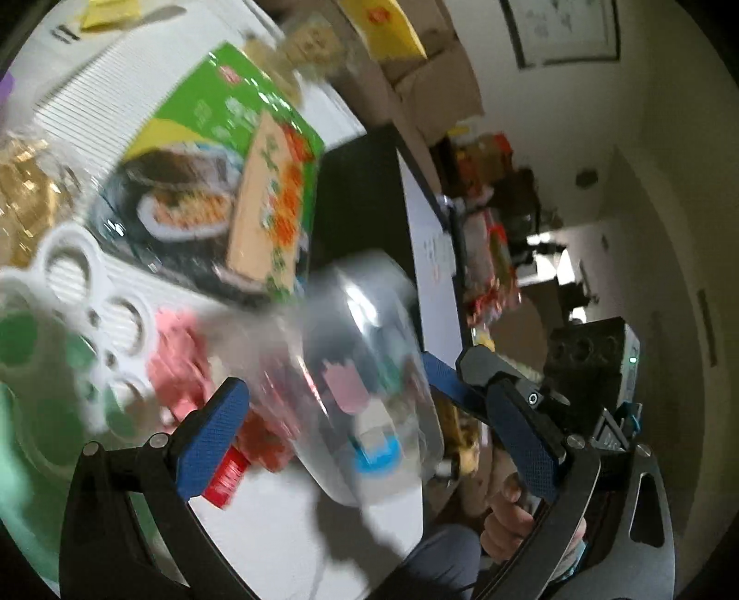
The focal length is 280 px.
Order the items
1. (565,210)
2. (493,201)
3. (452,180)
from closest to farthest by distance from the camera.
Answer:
(452,180) → (493,201) → (565,210)

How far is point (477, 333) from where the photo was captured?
0.637 meters

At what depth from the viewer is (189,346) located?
0.482 feet

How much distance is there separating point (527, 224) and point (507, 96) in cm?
134.3

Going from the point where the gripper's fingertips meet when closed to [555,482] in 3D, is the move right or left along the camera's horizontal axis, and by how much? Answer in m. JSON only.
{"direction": "right", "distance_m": 0.053}

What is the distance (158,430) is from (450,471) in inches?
20.26

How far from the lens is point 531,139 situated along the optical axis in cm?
183.5

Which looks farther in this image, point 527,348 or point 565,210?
point 565,210

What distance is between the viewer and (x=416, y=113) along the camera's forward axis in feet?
4.341

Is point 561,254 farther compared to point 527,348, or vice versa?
point 561,254

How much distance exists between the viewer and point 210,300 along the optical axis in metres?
0.184

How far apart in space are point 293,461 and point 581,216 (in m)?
4.133

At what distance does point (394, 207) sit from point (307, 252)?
102mm

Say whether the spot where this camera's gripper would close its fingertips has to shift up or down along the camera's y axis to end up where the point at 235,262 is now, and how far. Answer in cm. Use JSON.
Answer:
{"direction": "up", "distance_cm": 6.3}

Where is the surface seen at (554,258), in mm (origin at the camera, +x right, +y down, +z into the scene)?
(2429, -520, 3084)

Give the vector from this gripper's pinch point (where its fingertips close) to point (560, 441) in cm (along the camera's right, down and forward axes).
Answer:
(5.8, 0.7, -6.8)

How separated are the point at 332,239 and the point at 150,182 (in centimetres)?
19.0

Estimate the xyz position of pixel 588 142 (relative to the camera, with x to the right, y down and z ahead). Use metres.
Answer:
(2.073, -1.459, 1.760)

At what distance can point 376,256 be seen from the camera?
0.852 feet

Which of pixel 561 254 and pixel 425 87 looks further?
pixel 561 254

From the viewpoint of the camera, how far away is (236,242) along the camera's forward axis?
0.207m

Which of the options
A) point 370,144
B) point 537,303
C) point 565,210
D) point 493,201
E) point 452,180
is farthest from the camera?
point 565,210

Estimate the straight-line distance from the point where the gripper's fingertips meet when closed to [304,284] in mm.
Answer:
171

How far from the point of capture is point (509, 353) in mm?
1642

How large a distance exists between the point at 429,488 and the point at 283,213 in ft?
1.771

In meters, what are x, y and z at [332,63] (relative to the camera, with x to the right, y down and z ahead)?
(-0.041, -0.289, 0.261)

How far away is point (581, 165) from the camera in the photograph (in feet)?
6.734
